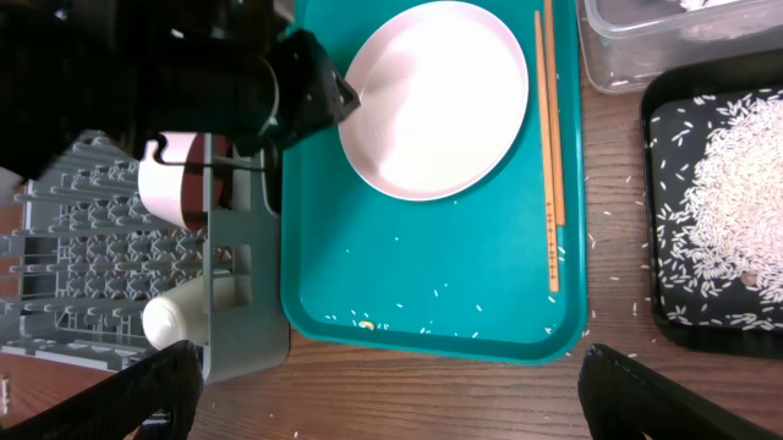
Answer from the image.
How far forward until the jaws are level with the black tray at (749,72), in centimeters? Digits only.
20.9
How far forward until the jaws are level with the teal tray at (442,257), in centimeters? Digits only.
24.9
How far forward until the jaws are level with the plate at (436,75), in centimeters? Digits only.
32.8
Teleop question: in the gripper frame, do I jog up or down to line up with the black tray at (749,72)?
up
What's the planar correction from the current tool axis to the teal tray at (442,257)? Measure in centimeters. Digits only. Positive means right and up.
4.9, -11.5
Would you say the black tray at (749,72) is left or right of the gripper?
right
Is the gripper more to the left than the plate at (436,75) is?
yes
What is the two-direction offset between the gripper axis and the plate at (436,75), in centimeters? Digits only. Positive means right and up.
4.4, 3.9
